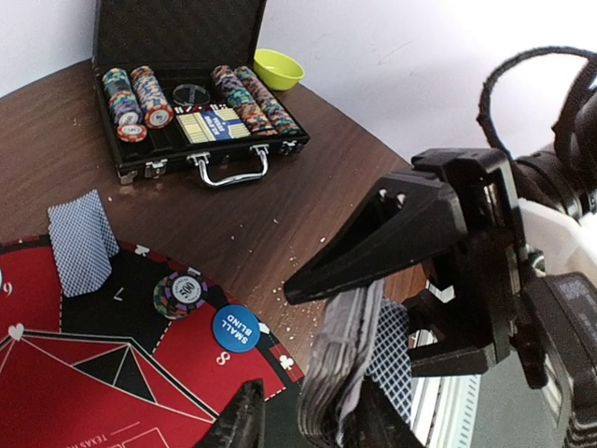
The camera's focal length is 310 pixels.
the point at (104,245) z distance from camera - 27cm
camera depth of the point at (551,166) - 12cm
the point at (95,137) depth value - 33cm
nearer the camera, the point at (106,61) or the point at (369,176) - The point at (106,61)
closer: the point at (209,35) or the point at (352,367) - The point at (352,367)
